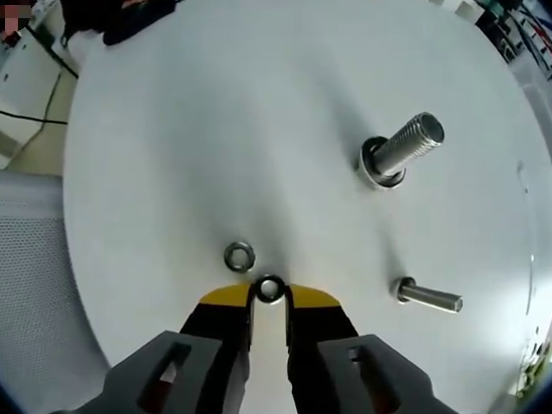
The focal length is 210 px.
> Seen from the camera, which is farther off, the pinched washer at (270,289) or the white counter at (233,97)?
The white counter
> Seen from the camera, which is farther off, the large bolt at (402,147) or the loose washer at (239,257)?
The loose washer
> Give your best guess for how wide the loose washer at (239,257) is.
0.8 in
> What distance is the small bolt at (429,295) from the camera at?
3.5 in
